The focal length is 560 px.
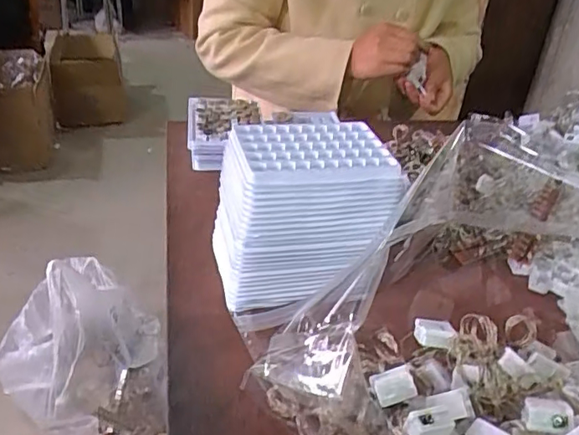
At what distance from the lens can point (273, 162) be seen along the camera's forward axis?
43.4 cm

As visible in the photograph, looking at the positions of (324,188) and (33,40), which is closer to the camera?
(324,188)

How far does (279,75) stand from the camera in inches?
36.28

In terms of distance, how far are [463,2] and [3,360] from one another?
1.142 metres

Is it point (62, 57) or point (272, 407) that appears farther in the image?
point (62, 57)

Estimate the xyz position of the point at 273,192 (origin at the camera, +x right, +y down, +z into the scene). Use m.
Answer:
(-0.012, -0.019, 0.421)

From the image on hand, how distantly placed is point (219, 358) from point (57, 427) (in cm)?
81.9

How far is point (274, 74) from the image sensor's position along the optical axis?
92.5 centimetres

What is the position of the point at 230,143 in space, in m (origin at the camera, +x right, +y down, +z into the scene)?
(-0.050, -0.063, 0.477)

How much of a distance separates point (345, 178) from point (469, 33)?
2.626ft

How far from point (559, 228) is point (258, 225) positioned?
13.41 inches

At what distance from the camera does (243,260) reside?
1.476ft

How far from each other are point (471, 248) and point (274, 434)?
0.289 metres

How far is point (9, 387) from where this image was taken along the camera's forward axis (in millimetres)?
1180

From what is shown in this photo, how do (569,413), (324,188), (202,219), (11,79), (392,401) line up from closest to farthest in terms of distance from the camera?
(569,413) → (392,401) → (324,188) → (202,219) → (11,79)

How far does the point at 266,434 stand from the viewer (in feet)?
1.244

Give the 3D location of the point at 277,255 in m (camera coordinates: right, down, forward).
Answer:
(-0.010, 0.031, 0.456)

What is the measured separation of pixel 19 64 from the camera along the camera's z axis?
6.609 ft

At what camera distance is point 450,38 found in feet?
3.467

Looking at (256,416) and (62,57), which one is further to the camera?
(62,57)

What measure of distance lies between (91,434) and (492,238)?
0.867 metres

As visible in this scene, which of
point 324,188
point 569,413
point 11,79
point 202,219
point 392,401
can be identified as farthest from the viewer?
point 11,79

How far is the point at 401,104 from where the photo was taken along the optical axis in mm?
1014
